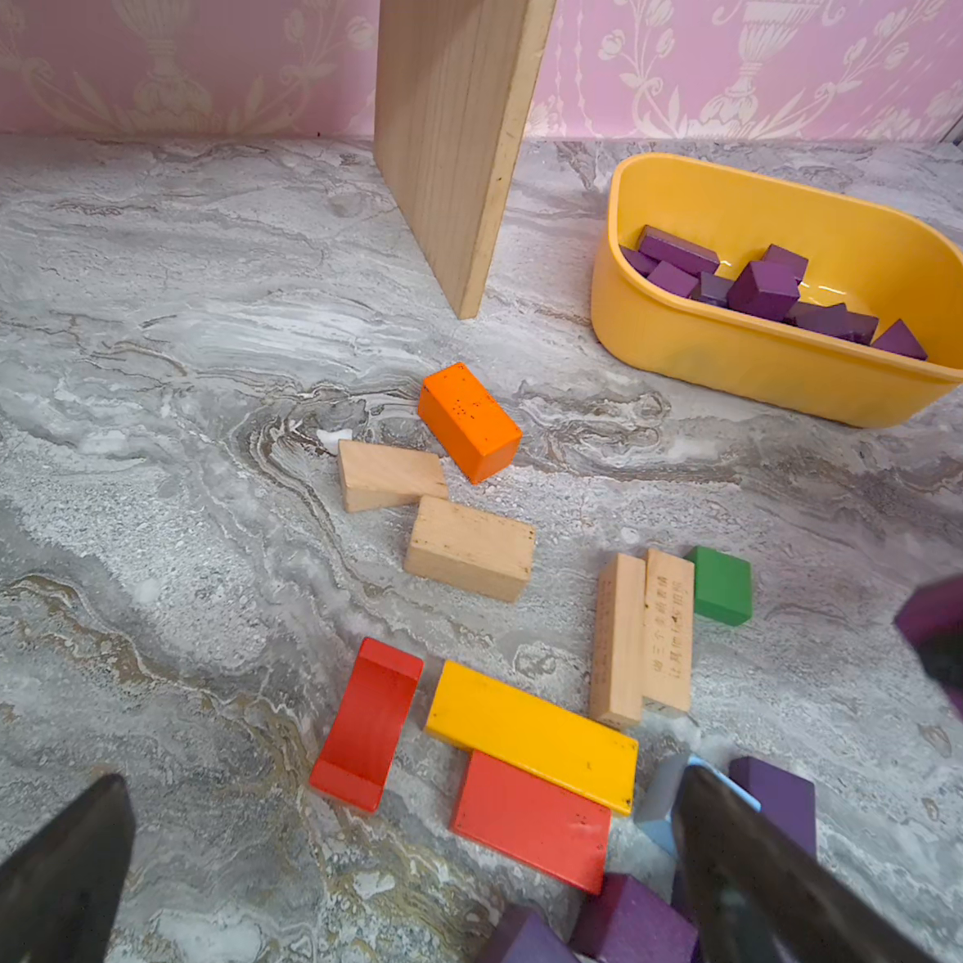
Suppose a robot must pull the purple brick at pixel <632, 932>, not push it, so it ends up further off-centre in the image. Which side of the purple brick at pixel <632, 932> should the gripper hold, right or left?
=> Right.
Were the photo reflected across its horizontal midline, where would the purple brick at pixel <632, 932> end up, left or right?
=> Right.
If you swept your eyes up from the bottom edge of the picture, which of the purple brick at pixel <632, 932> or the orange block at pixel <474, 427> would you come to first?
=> The purple brick.
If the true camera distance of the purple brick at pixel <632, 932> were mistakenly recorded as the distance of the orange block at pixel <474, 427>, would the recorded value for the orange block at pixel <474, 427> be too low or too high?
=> Too low.
